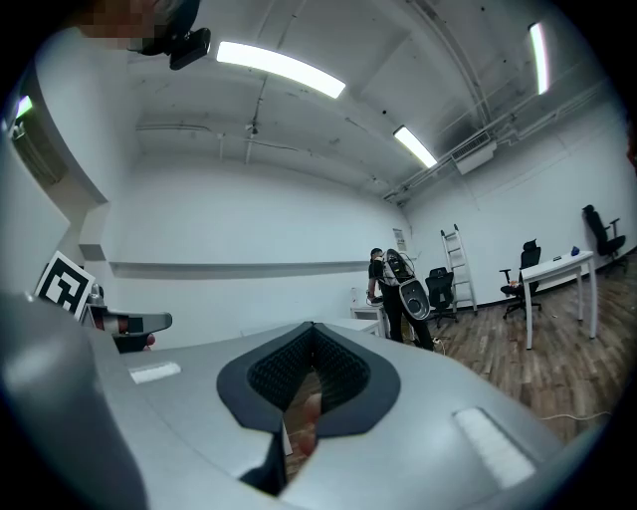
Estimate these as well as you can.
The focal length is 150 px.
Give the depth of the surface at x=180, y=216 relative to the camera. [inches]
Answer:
52.5 inches
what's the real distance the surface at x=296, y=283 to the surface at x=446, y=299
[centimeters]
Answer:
252.0 centimeters
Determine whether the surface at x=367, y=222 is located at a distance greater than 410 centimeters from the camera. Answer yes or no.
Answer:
no
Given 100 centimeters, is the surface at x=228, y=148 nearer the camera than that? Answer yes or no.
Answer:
no
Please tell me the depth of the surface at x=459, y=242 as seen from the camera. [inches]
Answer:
97.6 inches
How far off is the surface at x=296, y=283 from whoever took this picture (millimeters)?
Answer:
1899 millimeters
